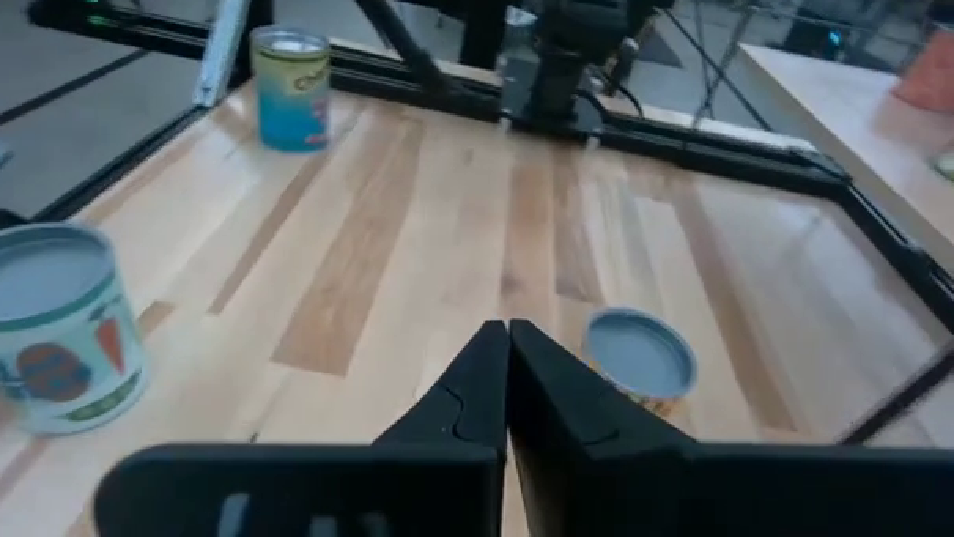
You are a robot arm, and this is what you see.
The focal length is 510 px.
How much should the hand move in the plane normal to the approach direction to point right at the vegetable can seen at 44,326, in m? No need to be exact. 0.18 metres left, 0.05 metres down.
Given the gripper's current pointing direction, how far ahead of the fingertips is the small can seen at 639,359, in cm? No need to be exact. About 15 centimetres.
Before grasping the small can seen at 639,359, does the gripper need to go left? No.
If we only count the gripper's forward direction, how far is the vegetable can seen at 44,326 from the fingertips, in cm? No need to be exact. About 9 centimetres.
